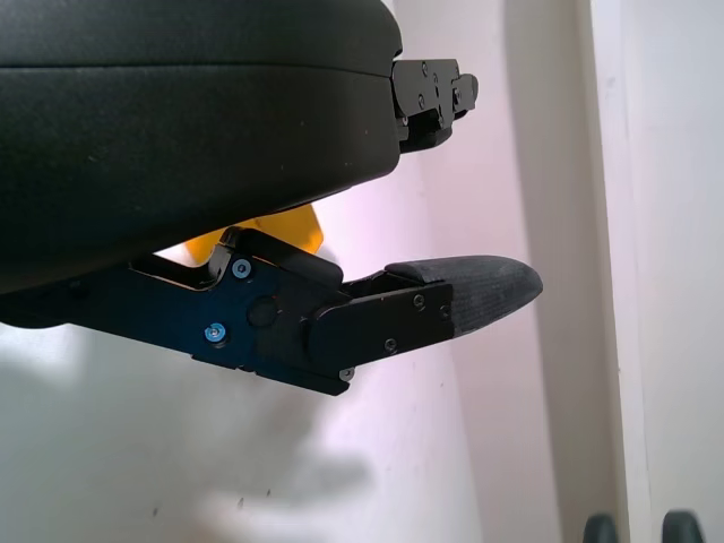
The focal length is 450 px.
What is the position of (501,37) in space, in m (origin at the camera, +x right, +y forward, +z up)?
(0.152, 0.477, 0.248)

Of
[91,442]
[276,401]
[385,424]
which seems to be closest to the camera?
[91,442]

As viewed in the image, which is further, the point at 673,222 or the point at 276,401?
the point at 673,222

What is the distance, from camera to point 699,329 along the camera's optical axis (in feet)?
1.543

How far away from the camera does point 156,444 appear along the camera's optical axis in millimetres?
185

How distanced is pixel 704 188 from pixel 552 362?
24.4 cm

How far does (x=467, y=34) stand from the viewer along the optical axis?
19.22 inches

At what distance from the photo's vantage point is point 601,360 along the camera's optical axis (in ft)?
1.685

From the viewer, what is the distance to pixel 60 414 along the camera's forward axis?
0.152m

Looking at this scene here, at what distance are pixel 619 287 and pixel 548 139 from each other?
0.175m

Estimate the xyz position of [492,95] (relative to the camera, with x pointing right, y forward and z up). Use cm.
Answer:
(14.7, 49.3, 19.2)

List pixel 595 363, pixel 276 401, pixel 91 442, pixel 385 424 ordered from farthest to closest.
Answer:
1. pixel 595 363
2. pixel 385 424
3. pixel 276 401
4. pixel 91 442

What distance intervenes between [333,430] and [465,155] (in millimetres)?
349

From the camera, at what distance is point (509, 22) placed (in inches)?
18.54

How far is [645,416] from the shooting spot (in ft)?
1.673

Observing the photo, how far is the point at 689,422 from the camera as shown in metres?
0.494

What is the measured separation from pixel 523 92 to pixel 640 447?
1.360 ft

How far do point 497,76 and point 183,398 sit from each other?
457mm

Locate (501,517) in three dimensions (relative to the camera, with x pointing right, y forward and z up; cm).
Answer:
(19.5, 61.0, -34.7)

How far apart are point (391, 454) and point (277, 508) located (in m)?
0.170

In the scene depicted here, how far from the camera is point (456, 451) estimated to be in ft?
1.933

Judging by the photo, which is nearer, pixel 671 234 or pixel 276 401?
pixel 276 401

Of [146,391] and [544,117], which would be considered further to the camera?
[544,117]
